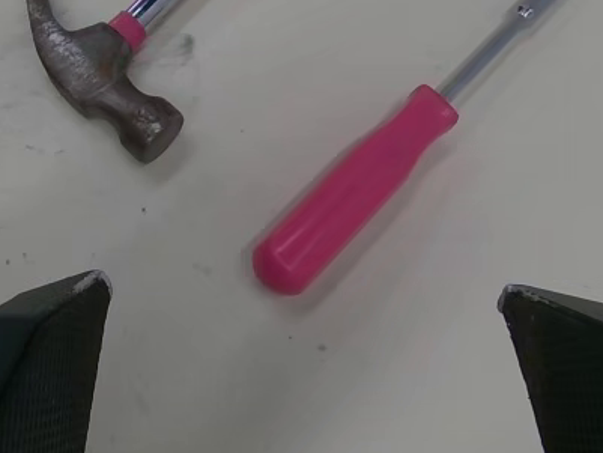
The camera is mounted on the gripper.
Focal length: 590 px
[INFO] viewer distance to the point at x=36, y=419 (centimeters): 6.8
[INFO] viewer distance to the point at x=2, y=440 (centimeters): 6.0
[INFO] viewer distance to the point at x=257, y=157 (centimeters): 19.8
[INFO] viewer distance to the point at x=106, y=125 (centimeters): 19.1
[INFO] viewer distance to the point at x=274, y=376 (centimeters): 18.2
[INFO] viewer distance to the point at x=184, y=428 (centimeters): 17.3
